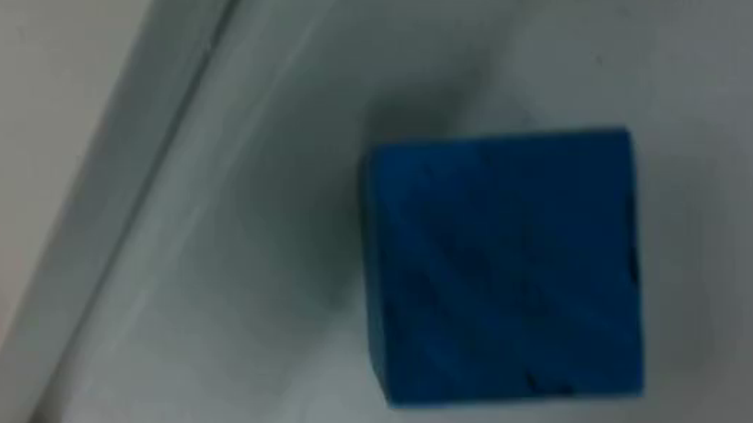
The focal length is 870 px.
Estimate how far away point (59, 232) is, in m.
0.141
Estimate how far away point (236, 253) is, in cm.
21.7
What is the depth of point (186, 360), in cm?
21.8
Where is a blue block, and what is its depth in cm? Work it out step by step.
Position in the image: (502, 239)
Edges: (495, 138), (508, 398)
Apparent span = √((508 - 495)² + (398 - 138)²) = 260 px
True span ≈ 4.9 cm
Depth = focal length × true span / apparent span = 870 × 4.9 / 260 = 16.4 cm
